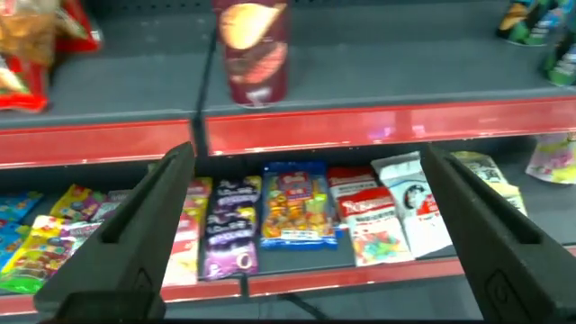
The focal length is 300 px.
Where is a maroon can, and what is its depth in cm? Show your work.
Location: (254, 54)
Opposite edges: (223, 53), (287, 53)
Span in the image = 287 − 223 = 64 px
Actual span ≈ 5.9 cm
Distance from the camera = focal length × actual span ÷ span in the image = 300 × 5.9 ÷ 64 = 27.7 cm
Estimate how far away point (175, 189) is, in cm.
10.6
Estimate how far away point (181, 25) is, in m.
0.466
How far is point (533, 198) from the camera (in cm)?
74.0
